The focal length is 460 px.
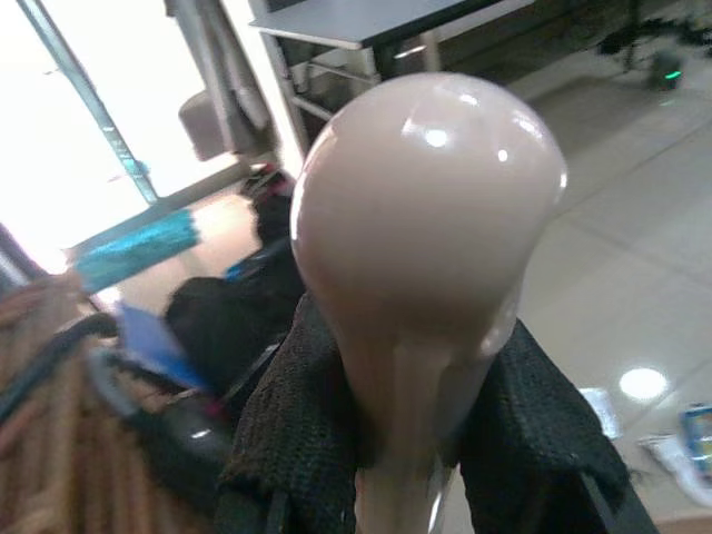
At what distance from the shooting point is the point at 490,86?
67 mm

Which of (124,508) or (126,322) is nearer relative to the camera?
(124,508)

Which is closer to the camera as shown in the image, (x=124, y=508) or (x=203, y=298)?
(x=124, y=508)

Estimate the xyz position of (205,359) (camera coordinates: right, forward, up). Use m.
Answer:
(-0.280, 0.827, -0.166)

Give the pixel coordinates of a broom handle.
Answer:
[429, 211]

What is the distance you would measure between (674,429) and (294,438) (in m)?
0.985

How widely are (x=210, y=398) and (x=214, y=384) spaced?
0.026 metres

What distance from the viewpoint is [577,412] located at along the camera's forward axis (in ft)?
0.199

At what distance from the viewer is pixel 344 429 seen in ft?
0.200

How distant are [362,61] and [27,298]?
0.777m

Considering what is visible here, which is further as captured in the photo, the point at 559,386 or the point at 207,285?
the point at 207,285

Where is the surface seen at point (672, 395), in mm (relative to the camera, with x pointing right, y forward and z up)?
(593, 858, -240)

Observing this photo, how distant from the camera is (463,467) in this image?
7.3 cm

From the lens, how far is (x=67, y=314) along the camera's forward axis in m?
0.839

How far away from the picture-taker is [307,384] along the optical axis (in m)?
0.063

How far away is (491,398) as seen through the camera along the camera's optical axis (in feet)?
0.208

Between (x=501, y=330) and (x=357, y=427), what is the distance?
0.084 ft

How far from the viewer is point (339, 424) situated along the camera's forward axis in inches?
2.38
